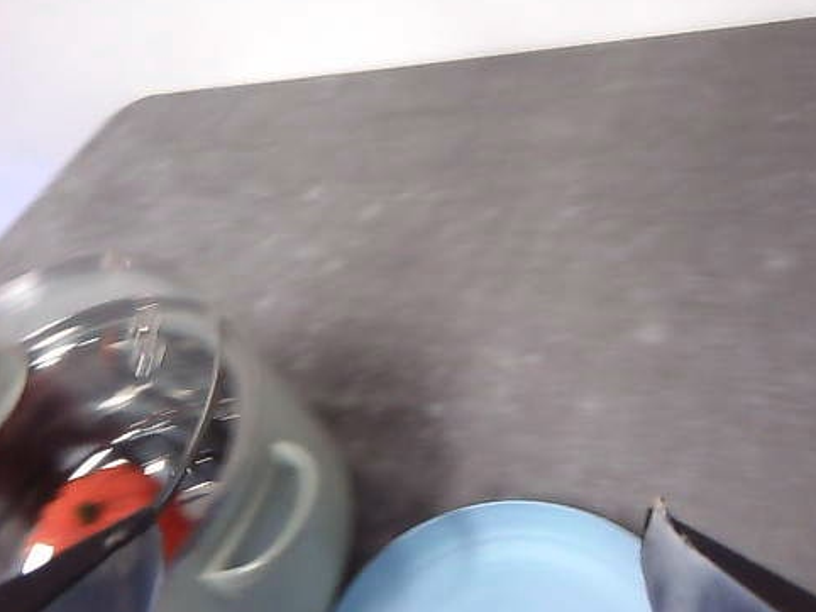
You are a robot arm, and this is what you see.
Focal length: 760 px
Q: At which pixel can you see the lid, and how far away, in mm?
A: column 104, row 367, 451 millimeters
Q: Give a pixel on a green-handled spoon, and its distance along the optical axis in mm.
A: I don't see the green-handled spoon anywhere in the frame.
